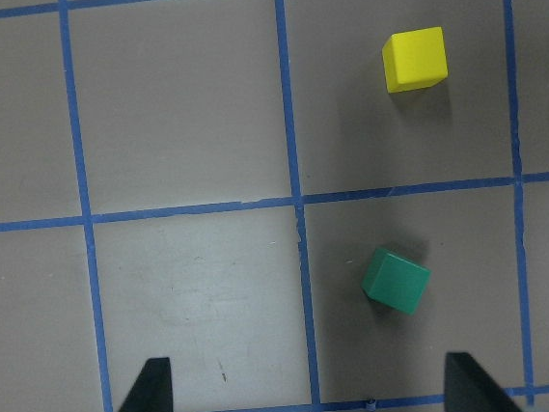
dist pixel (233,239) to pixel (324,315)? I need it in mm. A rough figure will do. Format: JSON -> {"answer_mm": 133}
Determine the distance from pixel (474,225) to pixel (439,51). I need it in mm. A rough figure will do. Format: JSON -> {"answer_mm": 190}
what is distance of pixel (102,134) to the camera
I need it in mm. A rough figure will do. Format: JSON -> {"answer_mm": 496}
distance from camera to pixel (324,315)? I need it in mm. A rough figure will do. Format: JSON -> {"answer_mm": 503}
